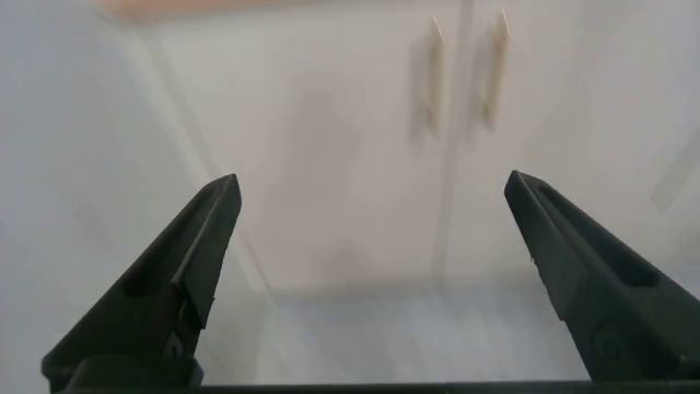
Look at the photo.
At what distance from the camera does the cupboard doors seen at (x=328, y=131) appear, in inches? 21.3
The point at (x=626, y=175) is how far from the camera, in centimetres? 62.0
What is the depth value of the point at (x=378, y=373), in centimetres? 83.5
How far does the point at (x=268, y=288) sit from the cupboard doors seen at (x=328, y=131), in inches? 18.1
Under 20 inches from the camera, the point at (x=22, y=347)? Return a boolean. true
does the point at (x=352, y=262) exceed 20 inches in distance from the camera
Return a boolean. true
